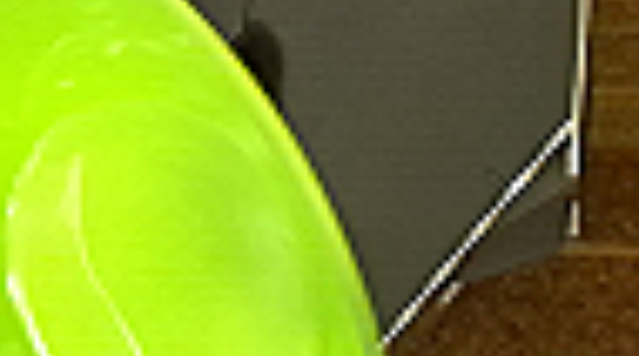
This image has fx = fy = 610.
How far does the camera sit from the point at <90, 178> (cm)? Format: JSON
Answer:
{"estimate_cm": 16.6}
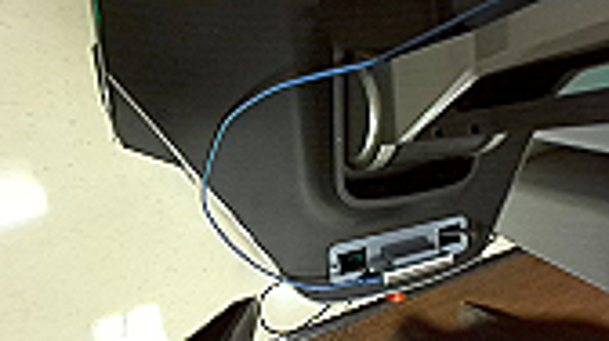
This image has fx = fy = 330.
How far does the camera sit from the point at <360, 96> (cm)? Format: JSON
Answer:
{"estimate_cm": 32.2}
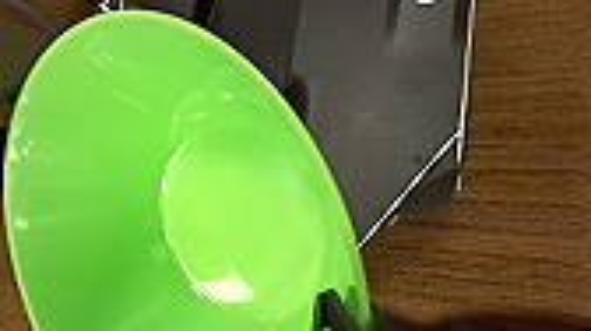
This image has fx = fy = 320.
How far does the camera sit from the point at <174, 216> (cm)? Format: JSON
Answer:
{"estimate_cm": 18.2}
